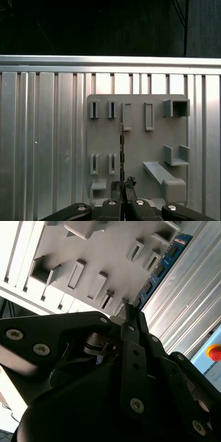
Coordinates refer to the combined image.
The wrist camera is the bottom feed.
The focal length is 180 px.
Actual length of the ram at (164, 265), please.
=> Approx. 6.1 cm.
Which is the more distant of the ram at (164, 265) and the plate at (106, 248)?
=> The plate.
How far does the ram at (164, 265) sit from the plate at (106, 248)?
=> Approx. 21.7 cm.
